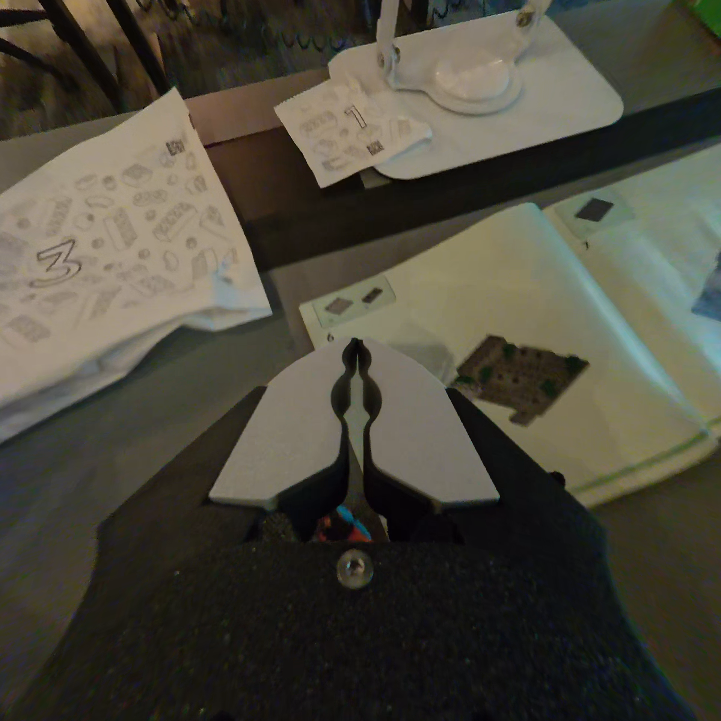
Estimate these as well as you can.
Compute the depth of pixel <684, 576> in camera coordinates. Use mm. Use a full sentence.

The z-distance from the camera to pixel <684, 576> is 157 millimetres.

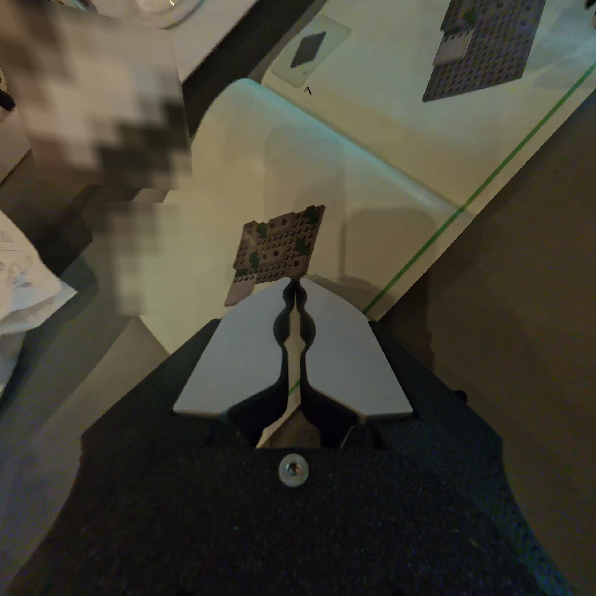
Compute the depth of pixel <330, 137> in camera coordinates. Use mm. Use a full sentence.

The z-distance from the camera to pixel <330, 137> is 159 millimetres.

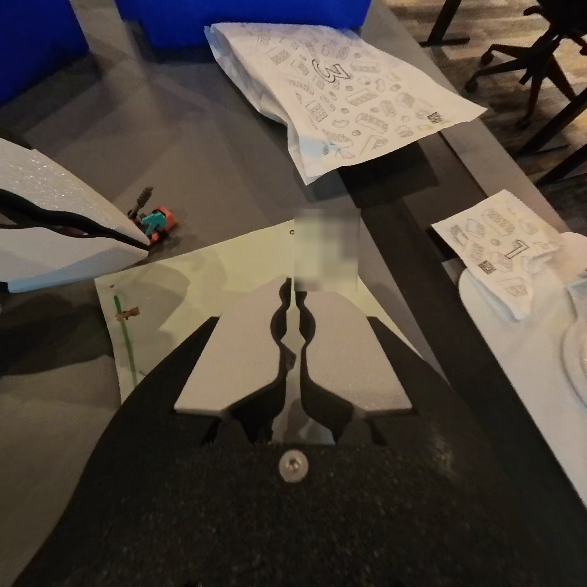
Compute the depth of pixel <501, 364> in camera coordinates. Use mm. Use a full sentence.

The z-distance from the camera to pixel <501, 364> is 181 millimetres.

